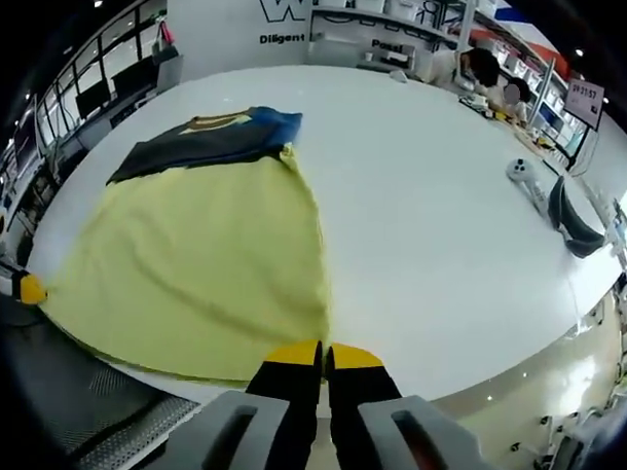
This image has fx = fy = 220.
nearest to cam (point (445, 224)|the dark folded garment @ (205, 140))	Point (445, 224)
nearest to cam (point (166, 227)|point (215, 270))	Point (215, 270)
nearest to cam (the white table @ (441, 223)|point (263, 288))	Point (263, 288)
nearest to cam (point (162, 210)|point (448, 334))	Point (448, 334)
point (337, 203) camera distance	0.211 metres
